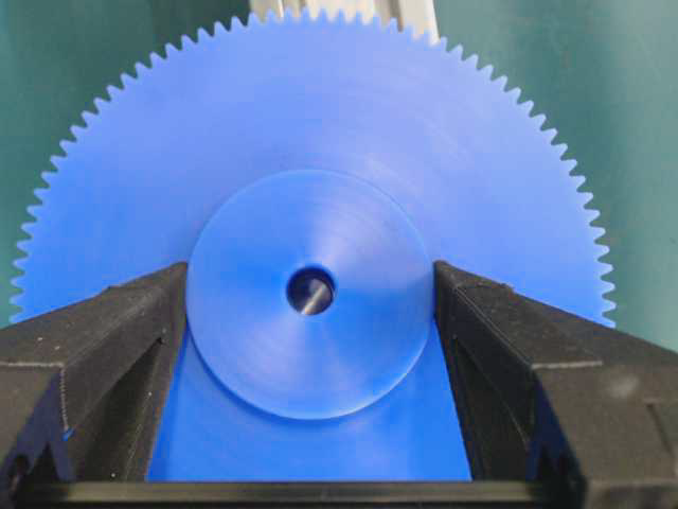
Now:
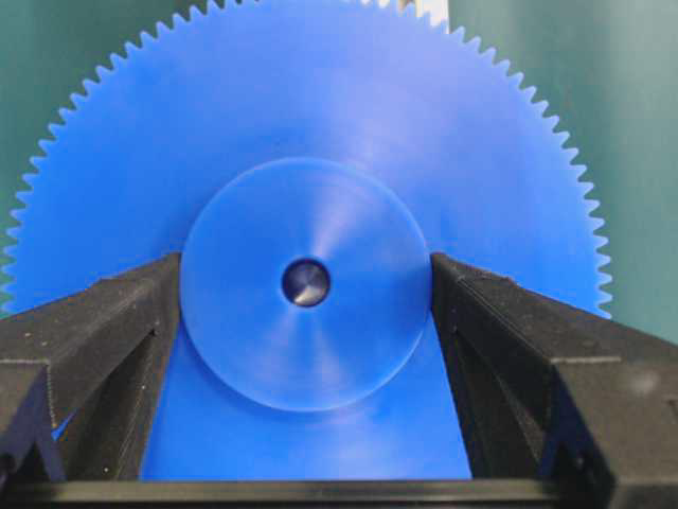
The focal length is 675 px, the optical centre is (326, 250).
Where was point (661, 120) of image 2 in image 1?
out of view
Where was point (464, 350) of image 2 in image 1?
on the gripper
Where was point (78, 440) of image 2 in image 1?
on the gripper
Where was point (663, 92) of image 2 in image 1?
out of view
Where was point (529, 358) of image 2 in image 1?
on the gripper
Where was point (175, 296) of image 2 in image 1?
moved
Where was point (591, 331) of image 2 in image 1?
on the gripper
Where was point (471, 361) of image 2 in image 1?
on the gripper
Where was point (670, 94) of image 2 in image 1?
out of view
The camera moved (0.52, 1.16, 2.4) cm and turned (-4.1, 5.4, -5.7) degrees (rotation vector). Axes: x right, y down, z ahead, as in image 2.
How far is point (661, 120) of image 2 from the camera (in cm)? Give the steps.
Same point in image 1: out of view, so can't triangulate
Depth by eye ≈ 22.0 cm
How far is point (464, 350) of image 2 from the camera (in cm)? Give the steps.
Same point in image 1: it moves with the camera, so can't triangulate
Depth by eye ≈ 14.9 cm
